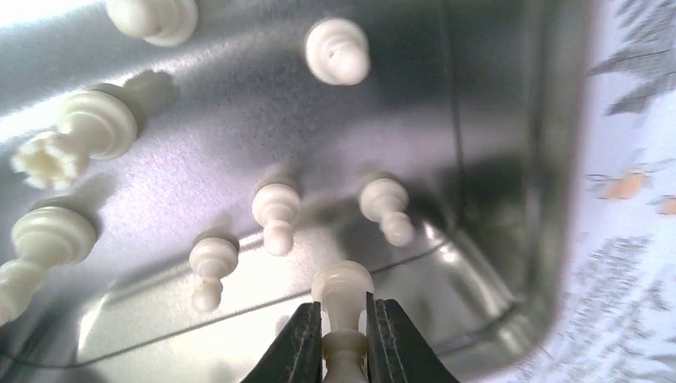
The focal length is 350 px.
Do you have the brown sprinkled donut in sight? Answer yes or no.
No
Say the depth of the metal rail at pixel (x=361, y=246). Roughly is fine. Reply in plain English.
I'd need a view that shows the metal rail, and this one doesn't.
Do you see a metal tray anywhere? Answer yes or no.
Yes
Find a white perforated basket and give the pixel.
The camera can't see the white perforated basket from here.
